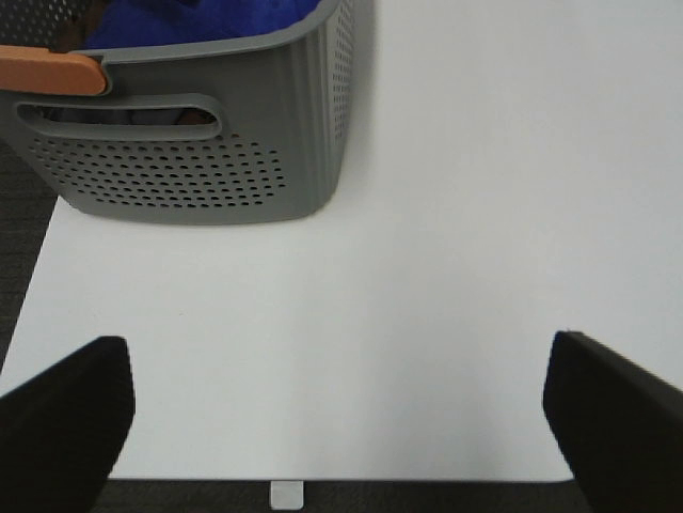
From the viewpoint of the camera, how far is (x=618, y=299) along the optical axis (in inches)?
15.22

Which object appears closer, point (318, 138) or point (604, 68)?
point (318, 138)

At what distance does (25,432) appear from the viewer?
8.1cm

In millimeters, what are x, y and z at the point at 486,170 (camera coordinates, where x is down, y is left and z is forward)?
(-53, -125, 449)

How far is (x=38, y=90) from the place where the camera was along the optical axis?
278 mm

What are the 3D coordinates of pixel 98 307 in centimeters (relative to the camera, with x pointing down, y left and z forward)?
(5.7, 18.4, 40.6)

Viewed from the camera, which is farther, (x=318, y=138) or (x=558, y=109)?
(x=558, y=109)

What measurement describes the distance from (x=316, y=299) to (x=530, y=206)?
18.9 centimetres

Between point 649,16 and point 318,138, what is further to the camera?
point 649,16

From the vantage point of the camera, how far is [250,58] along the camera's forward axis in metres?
0.266

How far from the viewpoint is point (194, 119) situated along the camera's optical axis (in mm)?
348

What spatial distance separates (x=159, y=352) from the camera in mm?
386

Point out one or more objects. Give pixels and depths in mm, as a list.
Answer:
- towel [204, 19]: 454 mm

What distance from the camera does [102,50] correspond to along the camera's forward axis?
0.262 meters

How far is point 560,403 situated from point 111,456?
9.6cm

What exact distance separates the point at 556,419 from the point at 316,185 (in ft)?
0.980

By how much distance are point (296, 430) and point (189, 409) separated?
7.6cm

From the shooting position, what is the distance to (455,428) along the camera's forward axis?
1.147 ft
